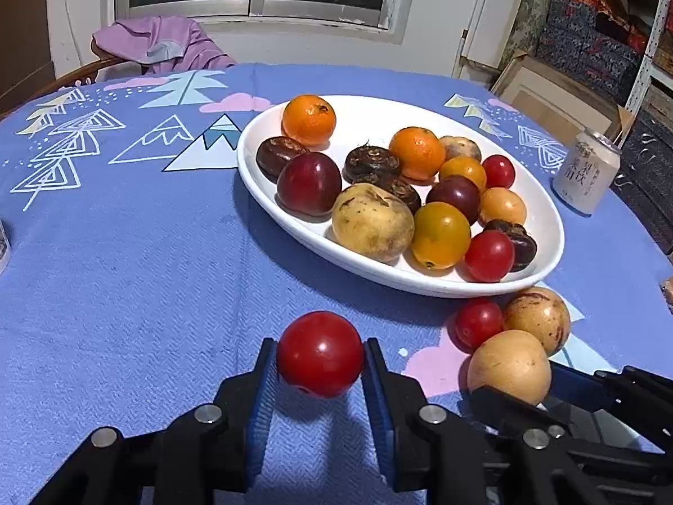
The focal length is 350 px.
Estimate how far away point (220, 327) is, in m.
0.17
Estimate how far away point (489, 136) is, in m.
0.41
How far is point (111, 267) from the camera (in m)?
0.18
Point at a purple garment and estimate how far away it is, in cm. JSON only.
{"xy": [162, 44], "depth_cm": 75.7}
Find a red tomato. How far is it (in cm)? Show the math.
Location: (319, 349)
Edges: (306, 391), (336, 315)
Apparent size = √((336 − 306)² + (391 − 315)²) = 82 px
Actual size ≈ 2.7 cm
Depth = focal length × actual size ÷ apparent size = 350 × 2.7 ÷ 82 = 11.5 cm
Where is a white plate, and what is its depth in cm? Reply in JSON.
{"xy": [363, 117], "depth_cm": 32.1}
